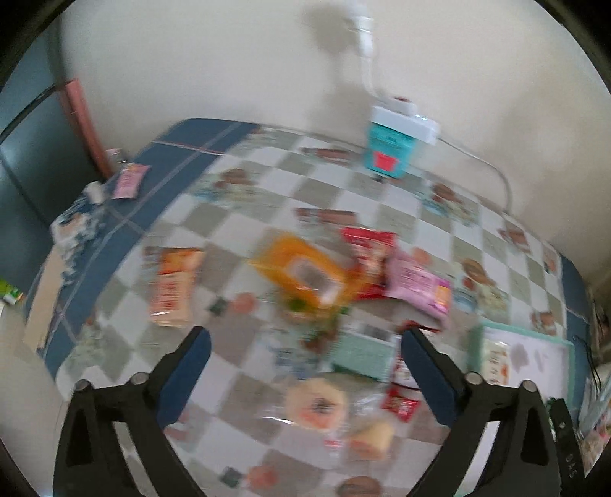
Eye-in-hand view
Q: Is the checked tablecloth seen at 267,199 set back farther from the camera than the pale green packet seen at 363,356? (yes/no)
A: Yes
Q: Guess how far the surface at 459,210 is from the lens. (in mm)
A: 357 millimeters
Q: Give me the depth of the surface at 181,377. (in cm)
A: 7.4 centimeters
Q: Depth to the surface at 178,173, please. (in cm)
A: 38.9 centimeters
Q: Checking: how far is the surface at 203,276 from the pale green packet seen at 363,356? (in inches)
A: 8.3 inches
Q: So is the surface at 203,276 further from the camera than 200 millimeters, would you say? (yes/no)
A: Yes
